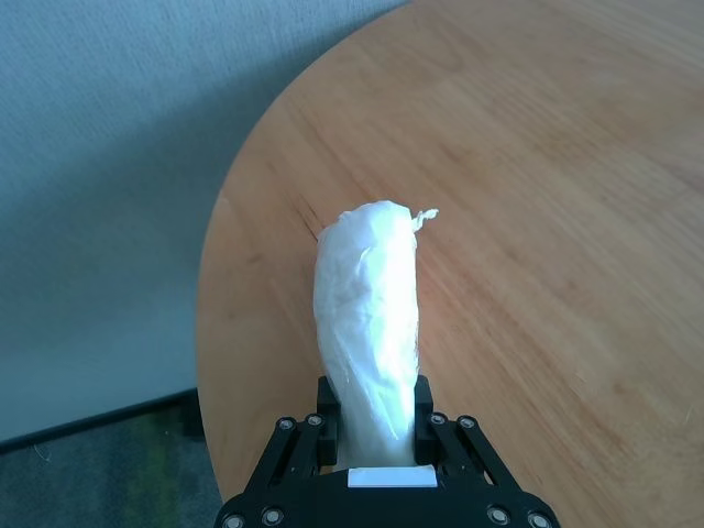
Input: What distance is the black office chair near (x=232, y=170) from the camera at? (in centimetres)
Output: not in view
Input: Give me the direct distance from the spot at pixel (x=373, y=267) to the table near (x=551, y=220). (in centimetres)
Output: 12.7cm
